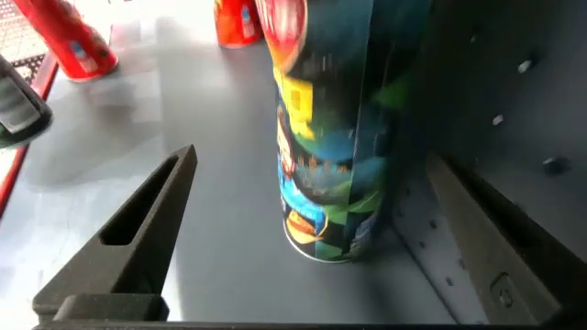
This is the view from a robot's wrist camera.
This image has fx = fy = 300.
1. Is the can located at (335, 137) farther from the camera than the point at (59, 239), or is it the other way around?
the point at (59, 239)
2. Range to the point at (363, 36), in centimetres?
9.0 cm
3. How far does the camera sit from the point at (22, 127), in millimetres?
243 mm
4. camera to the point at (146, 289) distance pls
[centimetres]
8.0 cm
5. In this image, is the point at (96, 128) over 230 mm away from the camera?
yes
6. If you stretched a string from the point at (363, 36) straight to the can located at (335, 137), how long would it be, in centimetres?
4.2 cm
